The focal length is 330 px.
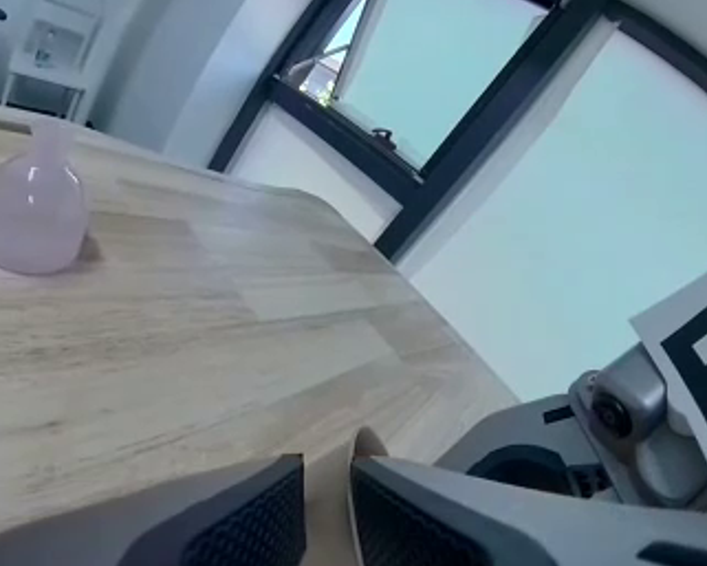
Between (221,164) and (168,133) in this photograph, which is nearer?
(168,133)

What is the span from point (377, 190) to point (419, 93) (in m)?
0.472

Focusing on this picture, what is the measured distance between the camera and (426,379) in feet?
1.406

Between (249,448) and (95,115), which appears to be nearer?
(249,448)

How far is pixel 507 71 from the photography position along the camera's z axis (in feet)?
2.888

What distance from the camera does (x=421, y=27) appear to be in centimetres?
117.2

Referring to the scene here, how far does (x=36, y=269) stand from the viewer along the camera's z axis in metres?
0.168

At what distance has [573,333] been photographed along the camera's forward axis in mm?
878

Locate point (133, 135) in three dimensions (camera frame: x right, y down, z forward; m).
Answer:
(-1.090, -0.755, 1.401)

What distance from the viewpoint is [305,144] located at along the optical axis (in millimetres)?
1291

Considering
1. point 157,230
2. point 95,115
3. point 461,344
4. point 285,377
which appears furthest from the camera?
point 95,115

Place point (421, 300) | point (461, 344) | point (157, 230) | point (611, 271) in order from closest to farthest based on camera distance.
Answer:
point (157, 230), point (461, 344), point (421, 300), point (611, 271)

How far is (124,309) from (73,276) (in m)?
0.045

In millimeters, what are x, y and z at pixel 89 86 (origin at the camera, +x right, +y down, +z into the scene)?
(-1386, -1070, 1333)

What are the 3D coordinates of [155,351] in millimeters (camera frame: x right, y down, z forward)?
(-131, 45, 196)

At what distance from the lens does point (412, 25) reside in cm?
119.3

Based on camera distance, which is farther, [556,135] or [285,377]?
[556,135]

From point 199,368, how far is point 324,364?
0.418 ft

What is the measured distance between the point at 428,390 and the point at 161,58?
183.3 cm

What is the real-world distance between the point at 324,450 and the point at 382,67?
153.0 cm

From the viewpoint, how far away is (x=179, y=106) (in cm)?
120.3

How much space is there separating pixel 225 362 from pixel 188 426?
0.064 metres

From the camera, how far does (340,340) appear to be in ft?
1.194
